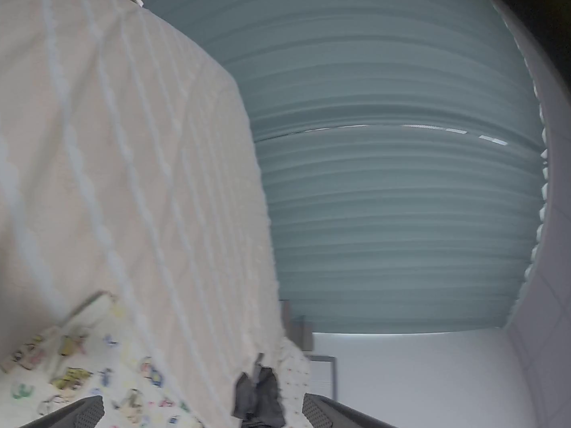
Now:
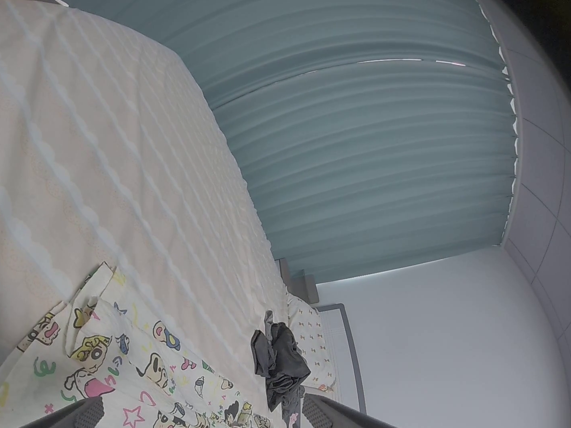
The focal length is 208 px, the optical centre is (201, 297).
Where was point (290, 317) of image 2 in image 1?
[280, 360]
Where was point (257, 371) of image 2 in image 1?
[234, 413]
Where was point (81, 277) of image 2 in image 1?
[79, 302]
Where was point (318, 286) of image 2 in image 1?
[315, 335]
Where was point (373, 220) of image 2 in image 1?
[384, 284]
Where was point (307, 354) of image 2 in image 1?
[288, 402]
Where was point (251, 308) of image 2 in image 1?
[244, 349]
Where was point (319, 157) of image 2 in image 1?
[346, 212]
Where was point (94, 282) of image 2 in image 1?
[91, 311]
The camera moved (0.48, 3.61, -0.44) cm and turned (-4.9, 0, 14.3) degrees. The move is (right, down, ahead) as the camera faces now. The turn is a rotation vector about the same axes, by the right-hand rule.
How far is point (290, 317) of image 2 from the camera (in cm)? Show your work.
Same point in image 1: (280, 360)
Lens distortion: small
With the camera's turn undone = (280, 360) rotated by (4.9, 0, -14.3) degrees = (289, 320)
Shift in y = 320 - 317 = 3 px, too small to triangulate
Depth by eye ≈ 135.6 cm
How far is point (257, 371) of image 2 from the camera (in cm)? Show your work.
Same point in image 1: (234, 413)
Lens distortion: too large to triangulate
Depth by eye ≈ 57.3 cm
